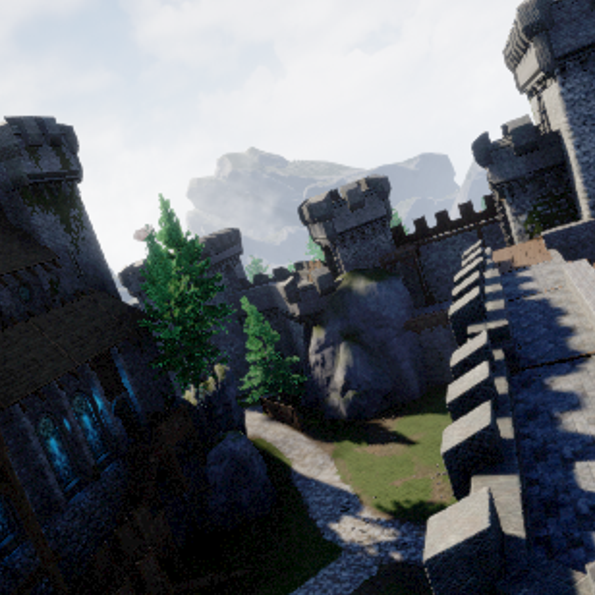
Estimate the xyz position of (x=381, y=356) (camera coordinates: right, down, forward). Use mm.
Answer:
(6500, 5081, 51176)

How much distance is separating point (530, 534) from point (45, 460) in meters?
23.1

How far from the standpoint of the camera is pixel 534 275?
3497cm

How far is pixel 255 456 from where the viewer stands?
38.4m

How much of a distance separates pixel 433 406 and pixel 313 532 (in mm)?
16387

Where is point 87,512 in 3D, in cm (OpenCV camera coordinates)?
(-1066, 1094, 2928)

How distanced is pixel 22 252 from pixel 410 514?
27083 millimetres

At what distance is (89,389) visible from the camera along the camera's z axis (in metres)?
33.2

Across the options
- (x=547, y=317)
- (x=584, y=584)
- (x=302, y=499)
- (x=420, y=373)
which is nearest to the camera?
(x=584, y=584)

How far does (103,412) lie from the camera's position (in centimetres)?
3343

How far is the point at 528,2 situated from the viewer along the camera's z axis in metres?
37.2

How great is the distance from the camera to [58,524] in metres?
27.5

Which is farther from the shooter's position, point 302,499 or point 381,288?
point 381,288

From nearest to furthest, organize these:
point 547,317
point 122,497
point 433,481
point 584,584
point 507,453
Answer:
point 584,584 → point 507,453 → point 547,317 → point 122,497 → point 433,481

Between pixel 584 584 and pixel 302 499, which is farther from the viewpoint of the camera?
pixel 302 499

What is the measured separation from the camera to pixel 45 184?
3966 cm

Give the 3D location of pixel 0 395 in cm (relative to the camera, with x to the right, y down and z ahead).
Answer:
(-1384, 458, 2698)

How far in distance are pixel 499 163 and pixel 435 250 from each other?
489 inches

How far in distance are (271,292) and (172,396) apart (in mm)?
26558

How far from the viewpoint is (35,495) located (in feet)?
89.5

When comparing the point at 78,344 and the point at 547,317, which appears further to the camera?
the point at 78,344

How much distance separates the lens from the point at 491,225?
55.0m

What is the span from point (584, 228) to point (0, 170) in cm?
3522
